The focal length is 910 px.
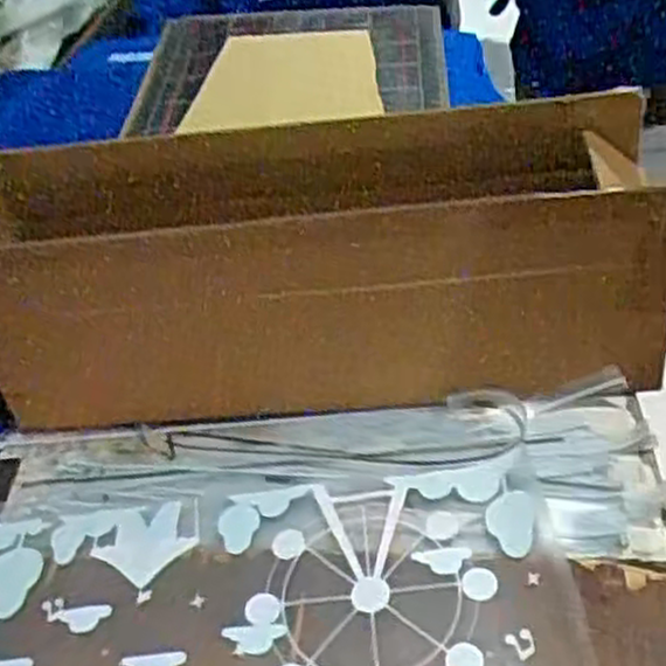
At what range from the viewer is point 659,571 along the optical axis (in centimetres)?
68.4

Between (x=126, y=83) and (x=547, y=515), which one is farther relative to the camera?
(x=126, y=83)

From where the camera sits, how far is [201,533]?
0.765m

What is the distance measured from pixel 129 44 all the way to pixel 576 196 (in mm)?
1652

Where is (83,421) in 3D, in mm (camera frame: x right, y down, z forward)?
(-241, 85, 883)

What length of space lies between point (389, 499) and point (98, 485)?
26.9 centimetres

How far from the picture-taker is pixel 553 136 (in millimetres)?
811

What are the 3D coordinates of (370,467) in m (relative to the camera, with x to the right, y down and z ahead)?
(0.033, 0.118, 0.794)

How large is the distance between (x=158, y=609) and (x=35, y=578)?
11.2 centimetres

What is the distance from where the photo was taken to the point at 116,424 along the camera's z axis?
885mm

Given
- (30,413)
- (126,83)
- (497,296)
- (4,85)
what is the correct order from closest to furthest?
(497,296) → (30,413) → (4,85) → (126,83)

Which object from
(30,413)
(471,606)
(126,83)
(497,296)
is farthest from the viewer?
(126,83)

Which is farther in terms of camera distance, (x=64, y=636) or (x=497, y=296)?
(x=497, y=296)

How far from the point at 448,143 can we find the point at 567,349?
216mm

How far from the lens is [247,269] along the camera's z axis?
76.4 centimetres

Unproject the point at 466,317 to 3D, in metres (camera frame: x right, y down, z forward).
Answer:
(0.118, -0.014, 0.800)

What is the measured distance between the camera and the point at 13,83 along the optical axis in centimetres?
184.3

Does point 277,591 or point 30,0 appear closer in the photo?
point 277,591

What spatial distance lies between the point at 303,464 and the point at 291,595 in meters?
0.131

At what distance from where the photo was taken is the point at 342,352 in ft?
2.761

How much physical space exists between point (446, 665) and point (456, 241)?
327 millimetres

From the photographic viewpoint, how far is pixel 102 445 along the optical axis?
0.871 meters

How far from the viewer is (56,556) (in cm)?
76.3
